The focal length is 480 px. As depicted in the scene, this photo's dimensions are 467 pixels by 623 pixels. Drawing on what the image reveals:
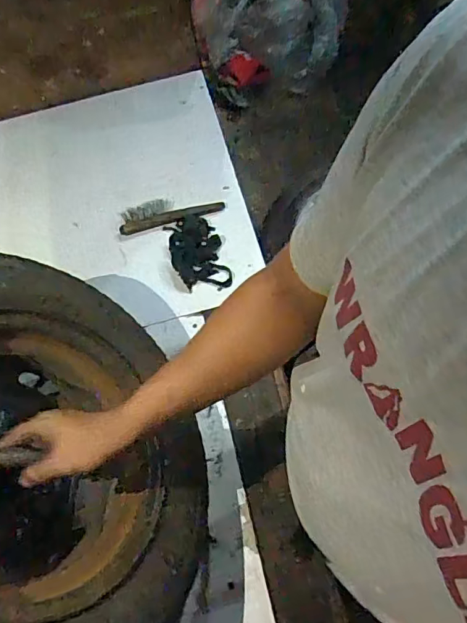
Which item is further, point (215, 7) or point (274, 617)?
point (215, 7)

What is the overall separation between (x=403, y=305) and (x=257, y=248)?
2.206 ft

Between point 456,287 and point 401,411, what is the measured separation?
0.081m

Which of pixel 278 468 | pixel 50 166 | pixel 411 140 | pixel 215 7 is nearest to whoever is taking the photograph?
pixel 411 140

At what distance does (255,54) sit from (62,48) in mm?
918

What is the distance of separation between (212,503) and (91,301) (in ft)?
1.149

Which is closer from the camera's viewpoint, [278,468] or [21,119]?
[278,468]

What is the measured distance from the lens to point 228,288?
2.853 feet

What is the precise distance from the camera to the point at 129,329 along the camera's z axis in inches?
26.94

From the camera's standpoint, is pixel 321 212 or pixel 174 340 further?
pixel 174 340

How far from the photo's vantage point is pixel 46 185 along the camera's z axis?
1.042 meters

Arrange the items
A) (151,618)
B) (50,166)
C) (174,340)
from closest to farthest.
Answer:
(151,618)
(174,340)
(50,166)

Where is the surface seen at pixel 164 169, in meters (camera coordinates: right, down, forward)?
(-0.151, -0.313, 1.049)

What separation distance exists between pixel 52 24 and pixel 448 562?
1105 mm

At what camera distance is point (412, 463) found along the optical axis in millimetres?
271

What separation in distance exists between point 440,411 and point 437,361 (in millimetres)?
26

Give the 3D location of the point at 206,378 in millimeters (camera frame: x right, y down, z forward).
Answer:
(-26, 64, 457)

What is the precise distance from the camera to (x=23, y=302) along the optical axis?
58.4 cm

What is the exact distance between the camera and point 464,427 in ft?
0.741

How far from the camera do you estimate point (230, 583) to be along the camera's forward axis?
67.5 centimetres

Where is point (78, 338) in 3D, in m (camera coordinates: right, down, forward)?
(-0.207, 0.036, 0.635)

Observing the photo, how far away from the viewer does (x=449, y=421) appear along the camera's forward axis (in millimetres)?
234

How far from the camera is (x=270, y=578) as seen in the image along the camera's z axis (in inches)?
26.37
